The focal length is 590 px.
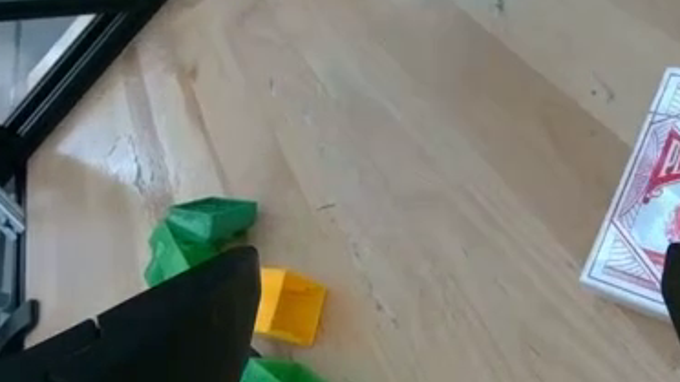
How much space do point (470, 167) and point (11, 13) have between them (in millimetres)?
499

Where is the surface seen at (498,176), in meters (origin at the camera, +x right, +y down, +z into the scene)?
(0.074, -0.007, 0.268)

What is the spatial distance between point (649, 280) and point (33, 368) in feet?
0.601

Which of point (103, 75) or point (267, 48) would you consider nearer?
point (267, 48)

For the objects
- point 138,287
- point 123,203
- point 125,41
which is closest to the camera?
point 138,287

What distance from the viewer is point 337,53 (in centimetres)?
38.8

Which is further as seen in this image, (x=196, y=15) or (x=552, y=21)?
(x=196, y=15)

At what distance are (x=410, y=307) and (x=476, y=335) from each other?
1.47 inches

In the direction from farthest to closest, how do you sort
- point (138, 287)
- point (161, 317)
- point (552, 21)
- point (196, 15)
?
1. point (196, 15)
2. point (138, 287)
3. point (552, 21)
4. point (161, 317)

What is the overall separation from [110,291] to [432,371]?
28.6 cm

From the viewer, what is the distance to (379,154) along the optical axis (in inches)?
12.77

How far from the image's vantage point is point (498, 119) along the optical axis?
11.04 inches

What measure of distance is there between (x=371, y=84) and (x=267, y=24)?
5.92 inches

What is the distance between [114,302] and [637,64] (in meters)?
0.374

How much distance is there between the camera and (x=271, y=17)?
46.6 centimetres

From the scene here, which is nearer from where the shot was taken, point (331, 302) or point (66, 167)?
point (331, 302)

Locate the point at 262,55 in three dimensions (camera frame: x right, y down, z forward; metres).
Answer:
(-0.057, -0.102, 0.449)

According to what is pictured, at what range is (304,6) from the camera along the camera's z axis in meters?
0.440

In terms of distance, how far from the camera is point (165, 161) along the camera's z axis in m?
0.479

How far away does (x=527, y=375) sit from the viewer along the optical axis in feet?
0.731

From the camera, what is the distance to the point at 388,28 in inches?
14.34

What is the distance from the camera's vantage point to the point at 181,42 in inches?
21.80

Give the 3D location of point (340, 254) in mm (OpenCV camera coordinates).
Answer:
(1, 33, 314)
